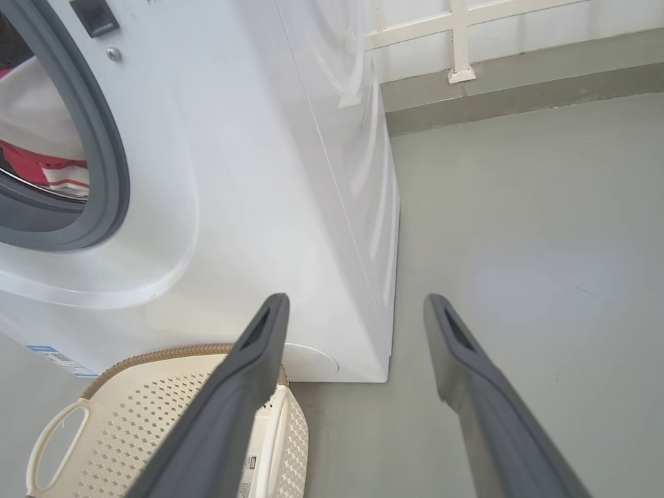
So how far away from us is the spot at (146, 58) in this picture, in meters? 0.212 meters
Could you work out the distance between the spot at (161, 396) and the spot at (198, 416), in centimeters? 51.4 centimeters
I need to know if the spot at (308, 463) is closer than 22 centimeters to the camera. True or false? False
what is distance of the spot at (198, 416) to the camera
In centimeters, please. 6.4 centimeters
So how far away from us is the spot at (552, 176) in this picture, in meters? 0.679 meters
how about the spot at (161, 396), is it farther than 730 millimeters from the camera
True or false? False
